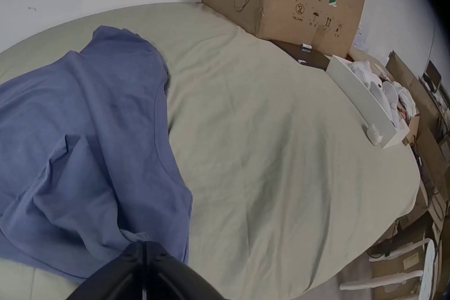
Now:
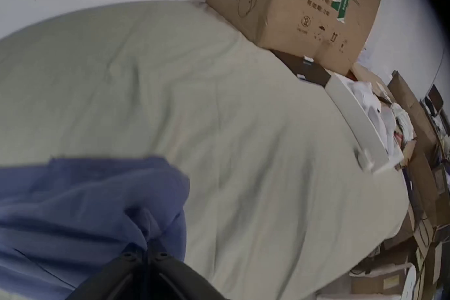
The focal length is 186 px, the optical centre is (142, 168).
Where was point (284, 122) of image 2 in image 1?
[293, 102]
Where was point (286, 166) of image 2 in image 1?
[302, 142]
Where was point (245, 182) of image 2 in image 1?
[266, 158]
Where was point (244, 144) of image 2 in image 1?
[259, 123]
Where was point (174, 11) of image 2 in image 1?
[172, 12]
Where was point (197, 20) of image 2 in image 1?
[195, 18]
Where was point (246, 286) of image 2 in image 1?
[282, 263]
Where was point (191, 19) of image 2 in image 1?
[190, 17]
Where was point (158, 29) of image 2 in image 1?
[159, 28]
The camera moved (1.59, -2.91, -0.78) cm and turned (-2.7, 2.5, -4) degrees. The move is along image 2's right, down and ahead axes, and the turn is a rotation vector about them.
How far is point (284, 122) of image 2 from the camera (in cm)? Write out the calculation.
Match in image 1: (293, 102)
Lens distortion: too large to triangulate
Depth by eye ≈ 26.4 cm
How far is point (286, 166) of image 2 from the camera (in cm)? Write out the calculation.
Match in image 1: (302, 142)
Lens distortion: too large to triangulate
Depth by eye ≈ 22.4 cm
